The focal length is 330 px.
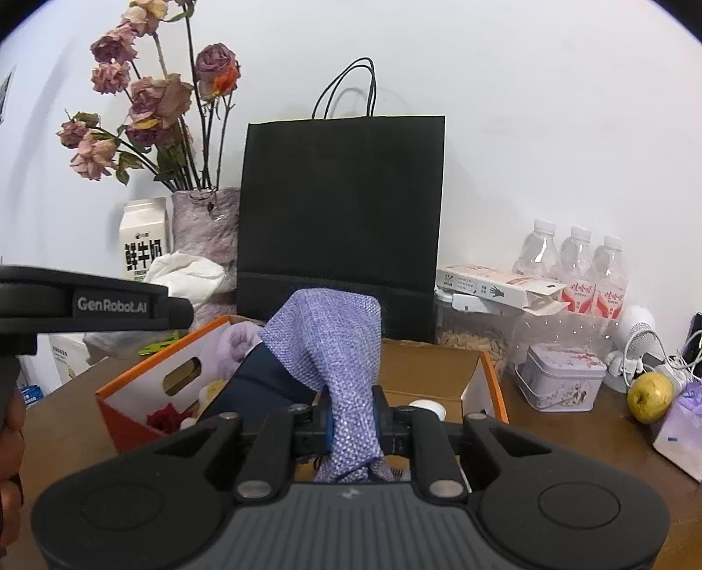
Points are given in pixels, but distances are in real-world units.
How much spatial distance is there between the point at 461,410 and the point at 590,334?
245 mm

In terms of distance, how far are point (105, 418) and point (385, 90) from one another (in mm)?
532

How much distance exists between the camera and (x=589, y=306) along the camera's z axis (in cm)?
37.9

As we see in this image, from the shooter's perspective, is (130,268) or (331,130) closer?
(331,130)

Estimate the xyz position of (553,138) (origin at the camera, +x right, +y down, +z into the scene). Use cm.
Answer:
(29.7, -26.3, 35.9)

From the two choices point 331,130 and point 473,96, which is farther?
point 473,96

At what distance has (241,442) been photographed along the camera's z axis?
0.273ft

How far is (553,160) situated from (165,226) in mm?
573

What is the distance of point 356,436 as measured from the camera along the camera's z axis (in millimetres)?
96

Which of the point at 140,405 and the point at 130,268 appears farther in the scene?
the point at 130,268

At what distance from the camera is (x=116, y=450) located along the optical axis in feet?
0.798

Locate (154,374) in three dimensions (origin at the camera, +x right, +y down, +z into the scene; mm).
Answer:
(-200, 58, 284)

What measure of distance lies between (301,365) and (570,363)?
0.343 metres

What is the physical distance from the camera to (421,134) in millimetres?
307

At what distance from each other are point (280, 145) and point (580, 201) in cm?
43.3

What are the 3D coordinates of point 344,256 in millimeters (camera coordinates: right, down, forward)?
(-9, -70, 378)

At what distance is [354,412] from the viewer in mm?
104

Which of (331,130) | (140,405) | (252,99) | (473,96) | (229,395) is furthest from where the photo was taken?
(252,99)

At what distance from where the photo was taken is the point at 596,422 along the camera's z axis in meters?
0.313

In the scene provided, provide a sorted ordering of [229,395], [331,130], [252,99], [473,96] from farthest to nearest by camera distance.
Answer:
1. [252,99]
2. [473,96]
3. [331,130]
4. [229,395]

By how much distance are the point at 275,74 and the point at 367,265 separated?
0.370m

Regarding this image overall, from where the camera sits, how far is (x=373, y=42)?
14.54 inches

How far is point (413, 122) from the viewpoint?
30.5cm
